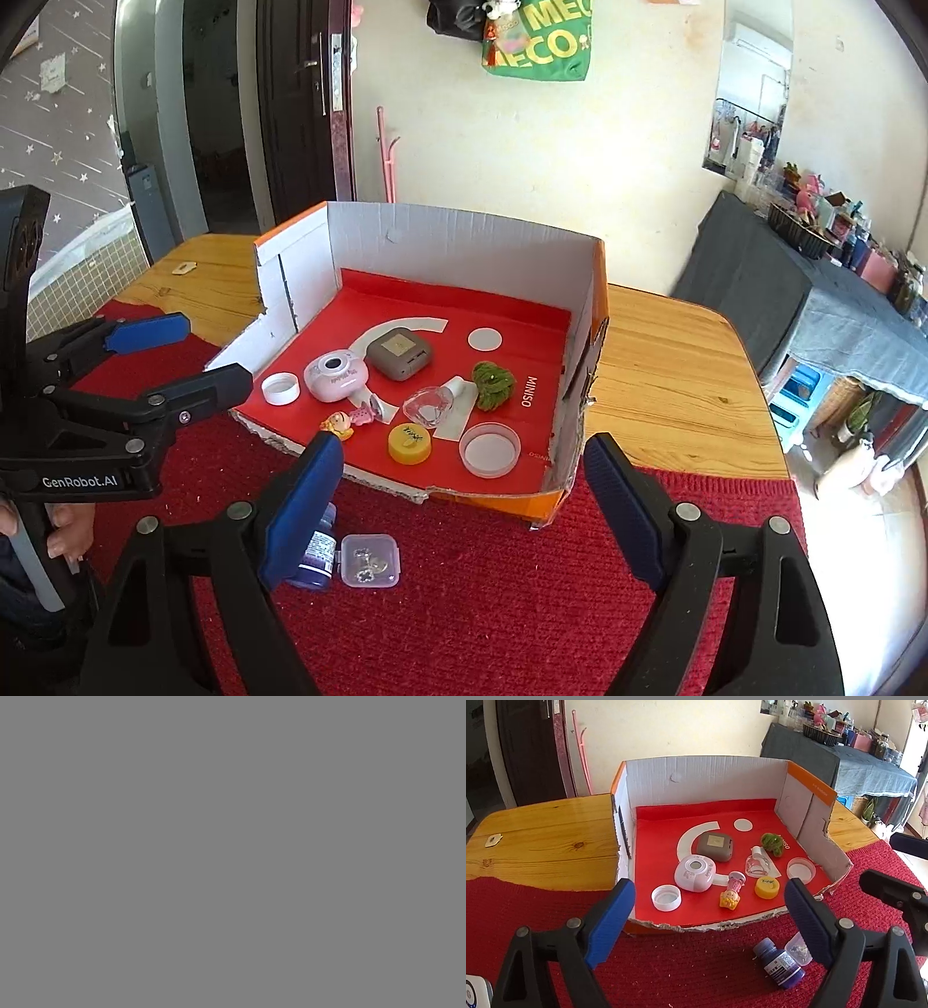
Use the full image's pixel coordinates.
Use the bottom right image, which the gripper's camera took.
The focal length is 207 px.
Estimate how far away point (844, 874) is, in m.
0.189
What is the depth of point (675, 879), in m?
0.216
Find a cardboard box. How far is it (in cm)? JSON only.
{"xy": [705, 778], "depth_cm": 30.5}
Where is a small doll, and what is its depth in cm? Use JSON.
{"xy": [732, 894], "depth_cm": 19.7}
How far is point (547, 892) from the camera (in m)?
0.186
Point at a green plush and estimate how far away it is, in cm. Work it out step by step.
Pixel: (773, 844)
Edges: (768, 853), (776, 833)
Size in the image = sqrt((776 - 768)^2 + (853 - 833)^2) = 22 px
True size ≈ 2.8 cm
Depth = focal length * true size / size in the image = 207 * 2.8 / 22 = 26.3 cm
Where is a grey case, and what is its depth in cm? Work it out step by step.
Pixel: (715, 847)
Edges: (697, 843), (732, 849)
Size in the image = sqrt((732 - 697)^2 + (849 - 843)^2) = 36 px
True size ≈ 4.5 cm
Depth = focal length * true size / size in the image = 207 * 4.5 / 36 = 25.9 cm
